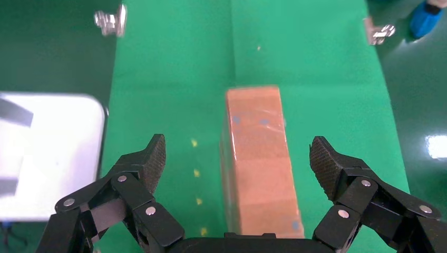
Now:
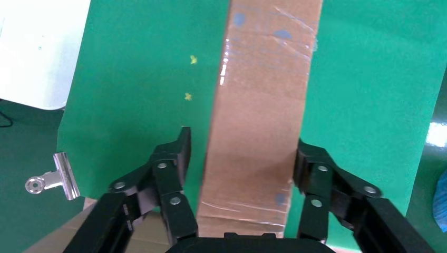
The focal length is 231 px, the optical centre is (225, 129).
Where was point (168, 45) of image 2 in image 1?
[172, 137]
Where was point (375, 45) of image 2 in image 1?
[330, 95]
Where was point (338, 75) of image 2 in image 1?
[311, 125]
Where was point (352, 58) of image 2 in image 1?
[317, 109]
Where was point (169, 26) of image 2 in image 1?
[170, 122]
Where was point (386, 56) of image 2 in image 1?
[342, 100]
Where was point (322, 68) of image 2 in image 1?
[296, 122]
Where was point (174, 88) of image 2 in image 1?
[184, 169]
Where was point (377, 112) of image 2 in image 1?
[353, 144]
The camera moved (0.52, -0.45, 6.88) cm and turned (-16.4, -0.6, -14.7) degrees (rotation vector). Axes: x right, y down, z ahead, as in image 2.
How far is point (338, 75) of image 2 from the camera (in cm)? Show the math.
Match in image 1: (311, 125)
Lens distortion: small
Without the rotation = (311, 125) rotated by (16.4, 0.6, 14.7) degrees = (323, 81)
Parallax in x = 323 − 338 = -15 px
Pixels from centre = 323 − 225 = 98 px
Depth = (focal length × move right − pixels from centre × move ahead) ÷ parallax = (231 × 0.52 − 98 × 6.88) ÷ (-15) = (120.12 − 674.24) ÷ (-15) = -554.12 ÷ (-15) = 36.9 cm
